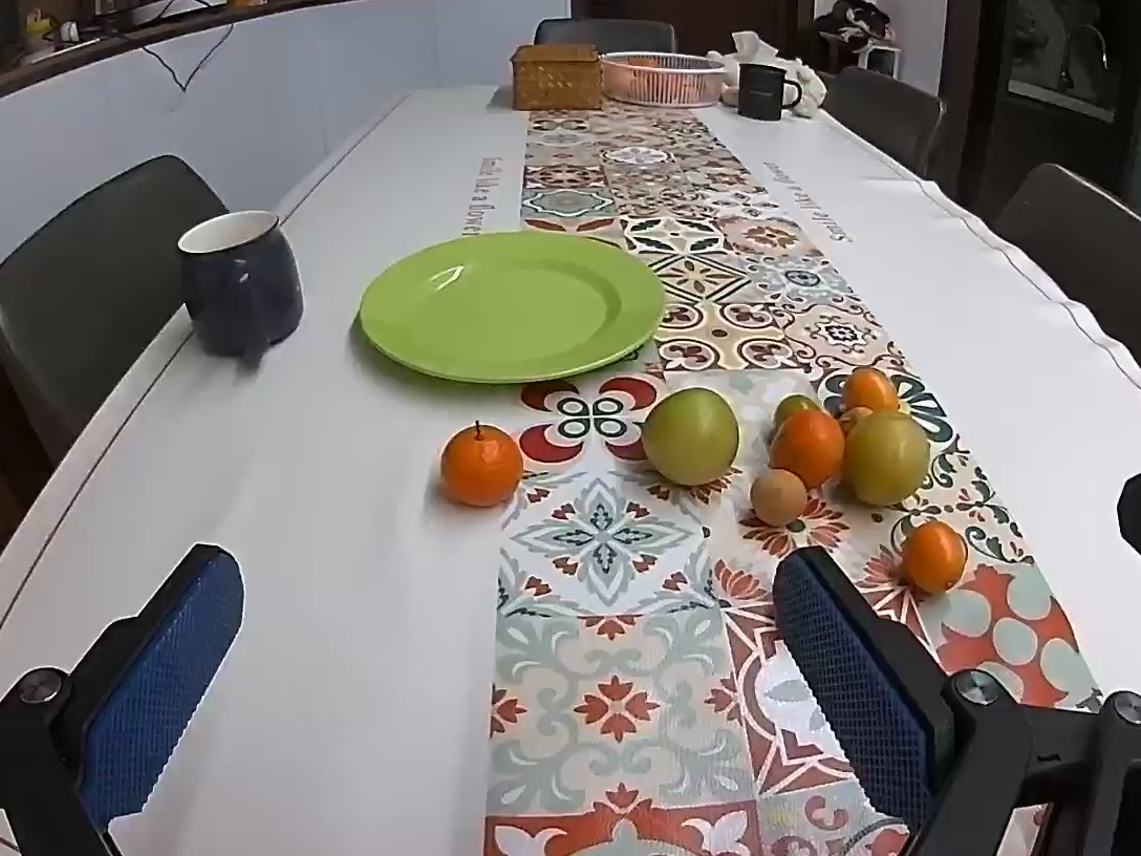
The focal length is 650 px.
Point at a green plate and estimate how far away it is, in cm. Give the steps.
Position in the image: (494, 305)
Opposite edges: (361, 307), (663, 307)
Span in the image = 663 - 361 = 302 px
Physical span ≈ 21.6 cm
Depth = focal length * physical span / span in the image = 650 * 21.6 / 302 = 46.5 cm
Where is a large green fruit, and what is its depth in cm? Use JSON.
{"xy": [692, 433], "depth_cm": 30.1}
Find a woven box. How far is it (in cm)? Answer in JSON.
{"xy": [553, 73], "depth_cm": 104.4}
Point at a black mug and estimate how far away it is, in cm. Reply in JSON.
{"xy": [243, 296], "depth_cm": 40.3}
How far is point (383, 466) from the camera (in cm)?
34.9
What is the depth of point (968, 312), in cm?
46.6
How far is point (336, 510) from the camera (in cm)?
32.1
